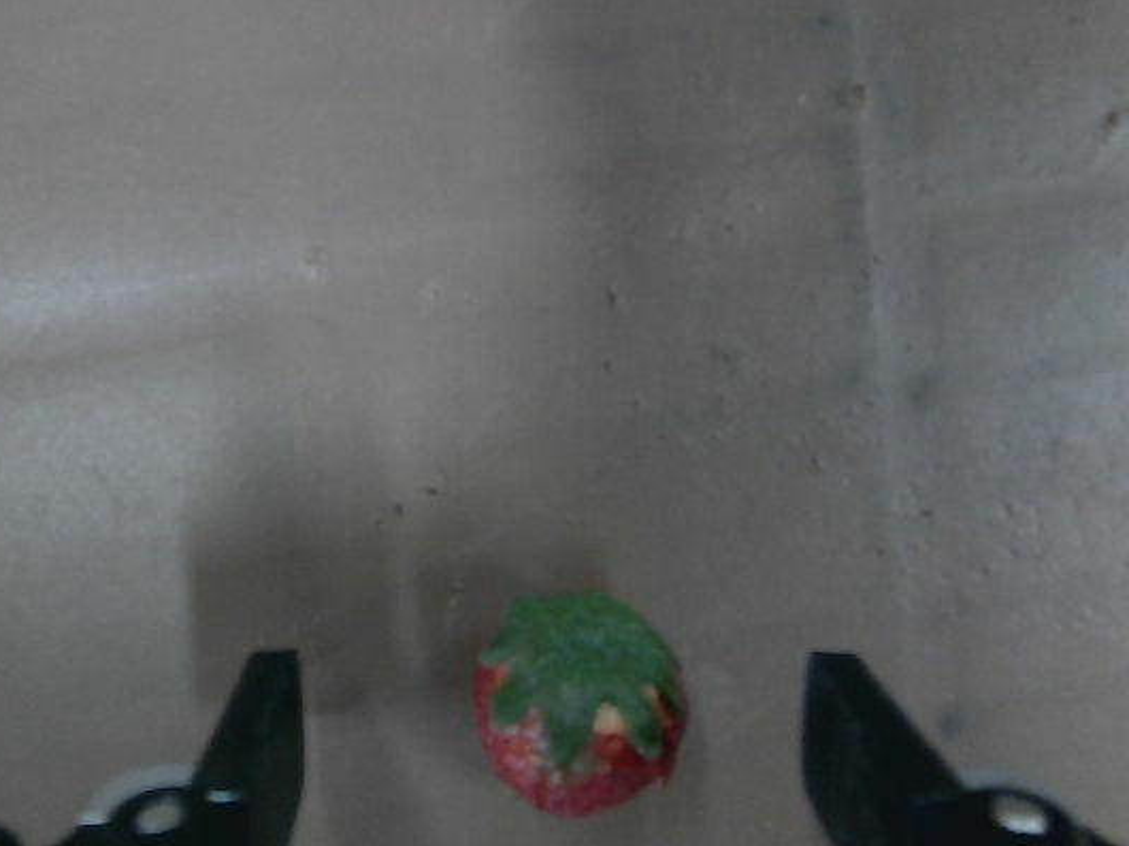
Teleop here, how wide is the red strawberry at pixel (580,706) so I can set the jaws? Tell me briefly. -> I'd say 1.1 inches.
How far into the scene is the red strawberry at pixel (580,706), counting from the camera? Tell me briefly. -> About 5.0 inches from the camera.
